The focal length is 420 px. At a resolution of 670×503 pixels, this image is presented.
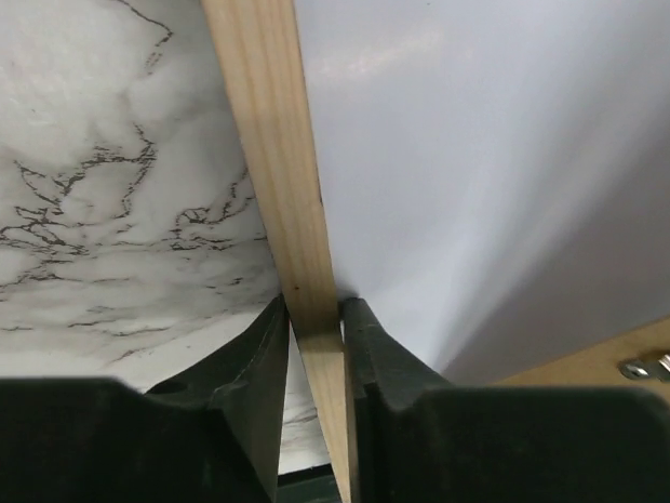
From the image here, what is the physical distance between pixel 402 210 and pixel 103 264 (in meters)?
0.090

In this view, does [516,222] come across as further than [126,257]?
Yes

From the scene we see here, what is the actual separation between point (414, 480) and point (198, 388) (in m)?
0.041

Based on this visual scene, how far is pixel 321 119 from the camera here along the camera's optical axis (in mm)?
105

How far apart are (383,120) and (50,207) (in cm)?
8.7

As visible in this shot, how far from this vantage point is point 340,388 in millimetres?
156

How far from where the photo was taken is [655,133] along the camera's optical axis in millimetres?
134

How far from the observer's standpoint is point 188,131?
10.2 cm

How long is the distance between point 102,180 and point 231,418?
7.2 cm

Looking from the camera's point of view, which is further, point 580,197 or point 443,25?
point 580,197

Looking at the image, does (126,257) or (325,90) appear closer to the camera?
(325,90)

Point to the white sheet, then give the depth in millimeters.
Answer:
(477, 153), 123 millimeters

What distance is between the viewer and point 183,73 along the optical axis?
0.093 metres

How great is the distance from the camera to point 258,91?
8.2cm

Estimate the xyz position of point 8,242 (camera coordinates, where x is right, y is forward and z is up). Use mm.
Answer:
(-86, 111, 2)

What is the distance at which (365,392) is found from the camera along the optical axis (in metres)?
0.071

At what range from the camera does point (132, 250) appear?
0.121m

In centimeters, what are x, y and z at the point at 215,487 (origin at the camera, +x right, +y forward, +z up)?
(-1.9, 6.6, -3.7)
